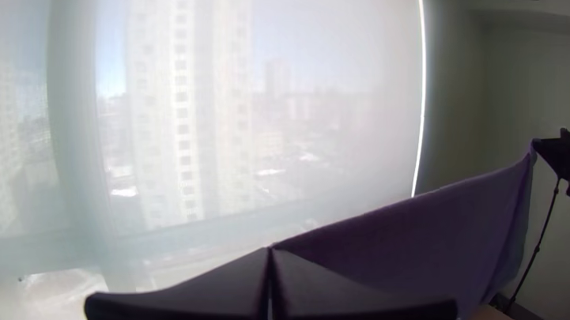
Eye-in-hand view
Prompt: From where this photo was taken, how far away is pixel (98, 36)?
Response: 51.5 cm

Prompt: Quick one: depth of pixel (161, 18)?
Response: 58.7 cm

Prompt: Tell me the distance from the camera to pixel (193, 66).
Response: 65.8 cm

Prompt: In this picture, how far from the camera is pixel (349, 22)?
Response: 86.7 cm

Prompt: Work out how far pixel (236, 75) is from the camera's viewpoint.
Response: 72.1 cm

Prompt: If I'm looking through this camera, how far away is pixel (322, 24)?
Response: 81.8 cm

Prompt: In the actual world, pixel (193, 66) is how far from pixel (98, 36)?
Response: 27.4 cm

